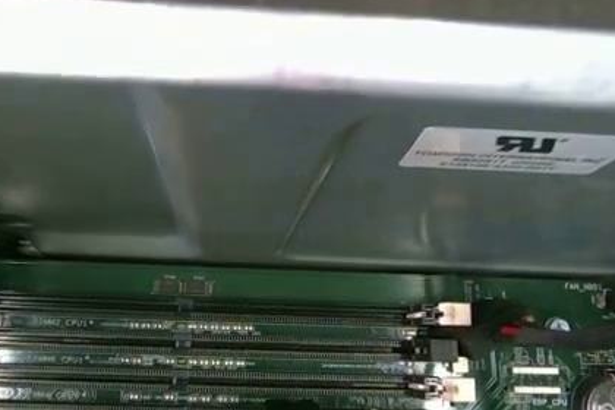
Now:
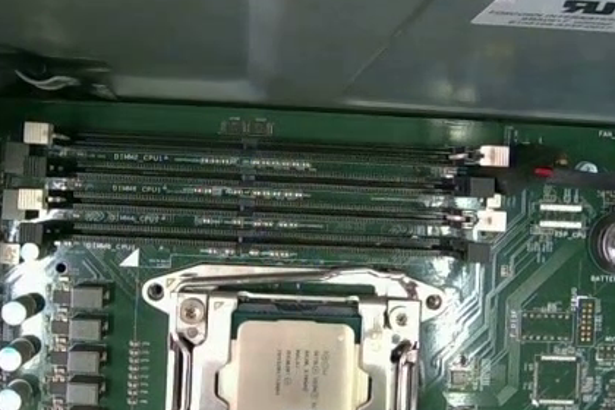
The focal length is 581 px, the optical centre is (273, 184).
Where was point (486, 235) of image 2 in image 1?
[455, 405]
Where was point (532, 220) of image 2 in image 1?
[505, 386]
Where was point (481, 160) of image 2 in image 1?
[440, 319]
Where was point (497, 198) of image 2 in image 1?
[462, 362]
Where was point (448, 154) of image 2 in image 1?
[405, 313]
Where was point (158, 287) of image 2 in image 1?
out of view
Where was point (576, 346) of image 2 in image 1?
out of view
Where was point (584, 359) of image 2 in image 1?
out of view
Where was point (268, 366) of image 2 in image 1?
out of view
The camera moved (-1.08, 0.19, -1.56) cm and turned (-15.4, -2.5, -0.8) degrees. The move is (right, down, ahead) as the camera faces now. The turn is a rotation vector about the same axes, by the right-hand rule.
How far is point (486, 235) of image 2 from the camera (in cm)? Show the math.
In image 1: (455, 405)
Lens distortion: small
With the camera's turn undone = (455, 405) rotated by (15.4, 2.5, 0.8) degrees = (469, 244)
Parallax in x = 469 - 486 = -17 px
Pixels from centre = 469 - 273 = 196 px
Depth = (focal length * move right - pixels from centre * move ahead) / parallax = (581 * (-1.08) - 196 * (-1.56)) / (-17) = (-627.48 - (-305.76)) / (-17) = -321.72 / (-17) = 18.9 cm
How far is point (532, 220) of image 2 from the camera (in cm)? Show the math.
In image 1: (505, 386)
Lens distortion: small
With the camera's turn undone = (505, 386) rotated by (15.4, 2.5, 0.8) degrees = (520, 228)
Parallax in x = 520 - 532 = -12 px
Pixels from centre = 520 - 273 = 247 px
Depth = (focal length * move right - pixels from centre * move ahead) / parallax = (581 * (-1.08) - 247 * (-1.56)) / (-12) = (-627.48 - (-385.32)) / (-12) = -242.16 / (-12) = 20.2 cm
